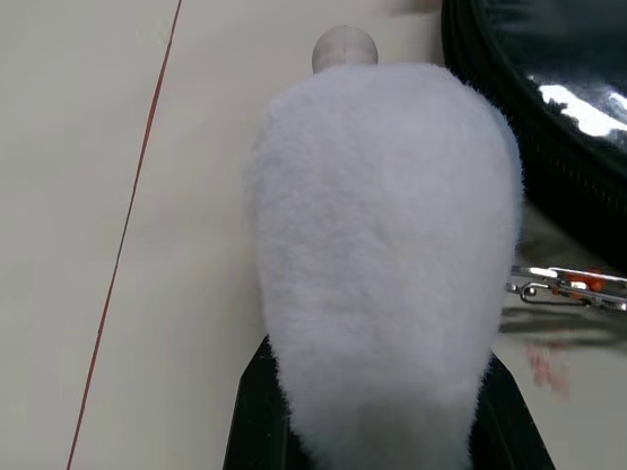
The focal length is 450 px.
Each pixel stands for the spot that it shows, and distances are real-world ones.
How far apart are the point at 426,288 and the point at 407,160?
0.056ft

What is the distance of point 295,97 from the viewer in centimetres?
7.0

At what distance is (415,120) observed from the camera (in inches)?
2.45

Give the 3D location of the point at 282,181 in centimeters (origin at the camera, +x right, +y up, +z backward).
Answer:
(-0.4, 0.8, -6.5)

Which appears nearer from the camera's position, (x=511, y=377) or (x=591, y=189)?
(x=511, y=377)

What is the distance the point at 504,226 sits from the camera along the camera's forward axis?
6.3cm

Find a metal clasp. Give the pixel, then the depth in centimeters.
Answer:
(576, 289), 9.9 centimeters

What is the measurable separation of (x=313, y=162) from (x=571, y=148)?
74 mm

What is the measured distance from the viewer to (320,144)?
0.208 ft

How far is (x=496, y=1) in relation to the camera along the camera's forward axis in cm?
12.3

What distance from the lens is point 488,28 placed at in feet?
0.394

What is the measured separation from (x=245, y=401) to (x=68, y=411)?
11.9 cm

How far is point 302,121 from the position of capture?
67 millimetres

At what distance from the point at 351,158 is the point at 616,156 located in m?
0.074

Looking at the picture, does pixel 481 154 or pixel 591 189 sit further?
pixel 591 189

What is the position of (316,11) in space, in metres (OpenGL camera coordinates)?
(0.001, 0.084, -0.169)

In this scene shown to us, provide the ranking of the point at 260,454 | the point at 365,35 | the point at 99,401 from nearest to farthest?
the point at 260,454 → the point at 365,35 → the point at 99,401

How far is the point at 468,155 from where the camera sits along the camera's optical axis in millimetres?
62
